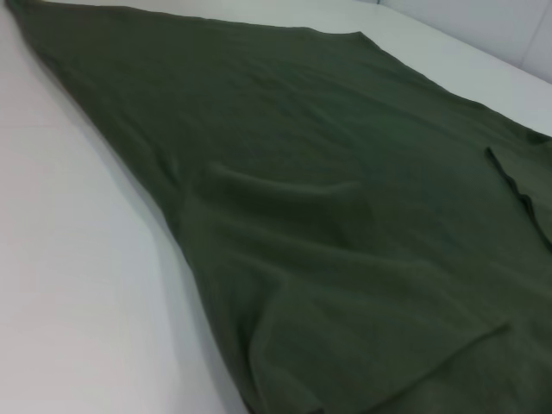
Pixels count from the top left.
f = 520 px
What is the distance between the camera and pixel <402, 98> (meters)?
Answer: ~0.62 meters
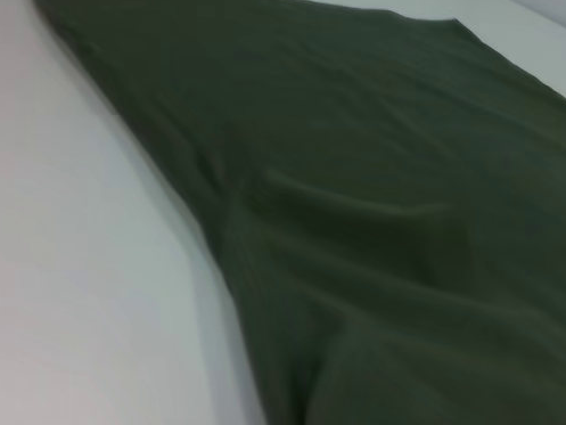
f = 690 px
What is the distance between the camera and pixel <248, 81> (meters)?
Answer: ~0.51 meters
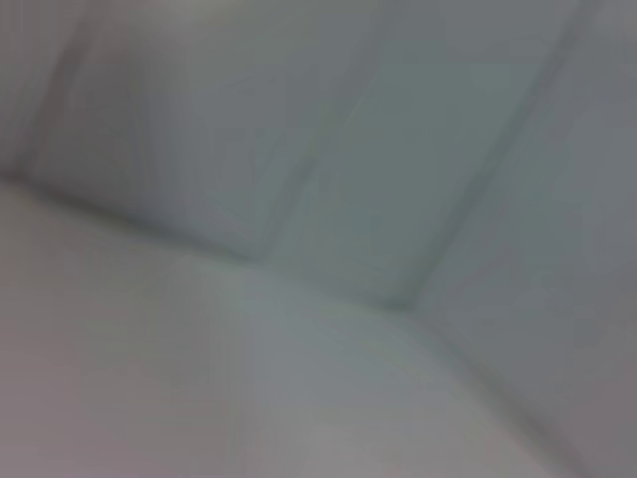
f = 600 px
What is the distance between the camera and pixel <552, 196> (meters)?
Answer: ~0.82 meters
